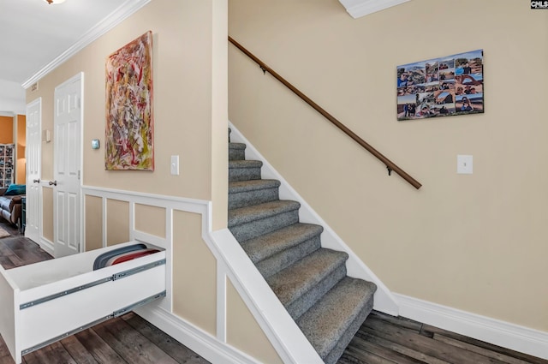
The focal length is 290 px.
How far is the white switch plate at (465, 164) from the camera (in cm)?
191.4
